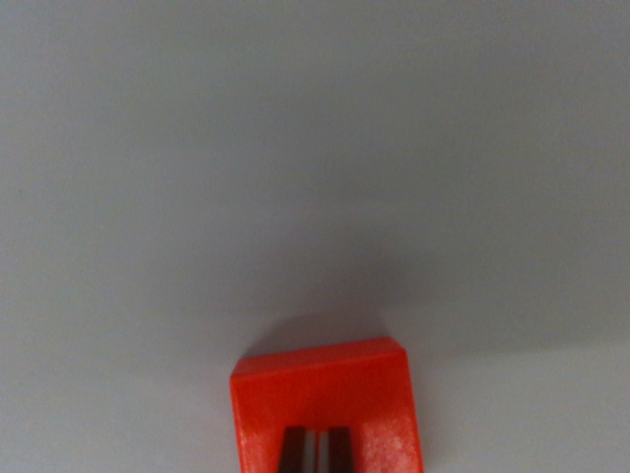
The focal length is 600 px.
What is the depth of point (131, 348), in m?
0.165
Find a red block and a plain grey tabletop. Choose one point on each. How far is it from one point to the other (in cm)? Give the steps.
Red block: at (330, 394), depth: about 15.0 cm
Plain grey tabletop: at (315, 177), depth: about 16.7 cm
Gap across the image: about 5.6 cm
Depth gap = 16.7 - 15.0 = 1.7 cm
Straight-line distance = sqrt(gap across the image^2 + depth gap^2) = sqrt(5.6^2 + 1.7^2) = 5.9 cm
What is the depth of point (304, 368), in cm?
15.0
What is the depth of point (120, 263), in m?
0.164
